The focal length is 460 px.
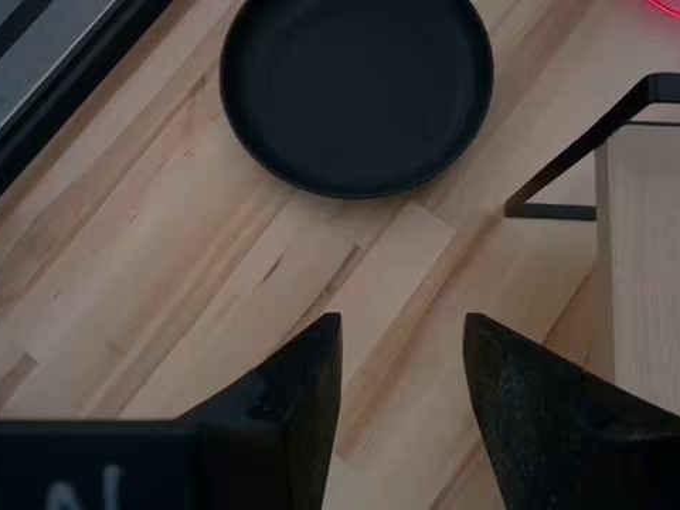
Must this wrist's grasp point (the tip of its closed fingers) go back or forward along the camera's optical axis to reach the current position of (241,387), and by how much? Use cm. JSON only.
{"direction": "back", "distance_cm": 3.8}

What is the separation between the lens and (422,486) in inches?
12.01

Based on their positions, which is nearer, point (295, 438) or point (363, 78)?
point (295, 438)

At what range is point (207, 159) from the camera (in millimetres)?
356

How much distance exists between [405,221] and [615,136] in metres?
0.17

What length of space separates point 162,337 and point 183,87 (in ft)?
0.64

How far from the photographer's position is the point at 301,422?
6.5 centimetres

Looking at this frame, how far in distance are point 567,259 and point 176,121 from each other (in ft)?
1.03

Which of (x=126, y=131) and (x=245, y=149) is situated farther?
(x=126, y=131)

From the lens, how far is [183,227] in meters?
0.35

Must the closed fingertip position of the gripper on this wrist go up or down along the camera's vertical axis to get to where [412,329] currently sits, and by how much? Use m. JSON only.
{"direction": "down", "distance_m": 0.033}

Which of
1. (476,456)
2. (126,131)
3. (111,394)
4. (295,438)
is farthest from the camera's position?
(126,131)

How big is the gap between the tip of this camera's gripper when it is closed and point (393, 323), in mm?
219

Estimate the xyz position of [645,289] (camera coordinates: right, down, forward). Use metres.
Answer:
(0.121, 0.014, 0.173)

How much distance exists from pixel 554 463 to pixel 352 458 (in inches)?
10.67

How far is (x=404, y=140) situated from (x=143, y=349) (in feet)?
0.79

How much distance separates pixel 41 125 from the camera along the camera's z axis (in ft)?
1.18

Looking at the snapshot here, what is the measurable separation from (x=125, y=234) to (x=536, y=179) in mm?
290

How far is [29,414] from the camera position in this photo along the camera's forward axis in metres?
0.33

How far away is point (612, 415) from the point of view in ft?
0.19

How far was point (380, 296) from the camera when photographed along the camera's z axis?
32.9 centimetres

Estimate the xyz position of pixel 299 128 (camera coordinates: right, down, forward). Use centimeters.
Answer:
(-2.9, -9.4, 34.5)

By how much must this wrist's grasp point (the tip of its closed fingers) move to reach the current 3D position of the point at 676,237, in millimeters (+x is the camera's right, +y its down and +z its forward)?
(119, -27, 67)

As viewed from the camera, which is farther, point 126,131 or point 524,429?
point 126,131

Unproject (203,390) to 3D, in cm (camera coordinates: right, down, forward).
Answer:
(-9.5, 9.5, 32.7)

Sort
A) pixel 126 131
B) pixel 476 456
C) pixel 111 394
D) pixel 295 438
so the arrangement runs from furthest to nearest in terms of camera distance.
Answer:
pixel 126 131 > pixel 111 394 > pixel 476 456 > pixel 295 438

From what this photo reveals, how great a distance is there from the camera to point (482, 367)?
9.1cm
